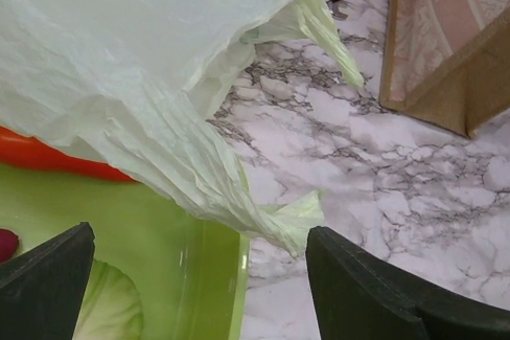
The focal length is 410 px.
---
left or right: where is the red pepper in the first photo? left
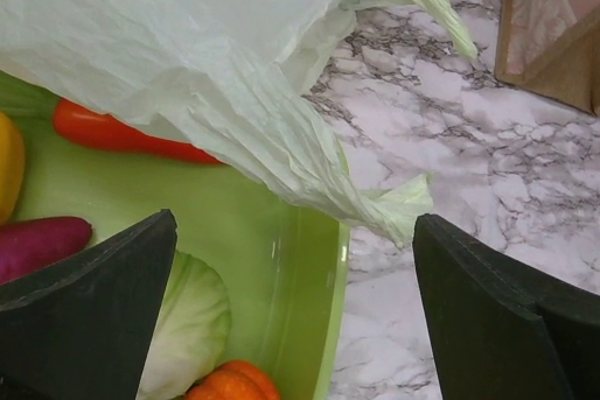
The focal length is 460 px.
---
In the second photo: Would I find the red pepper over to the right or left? left
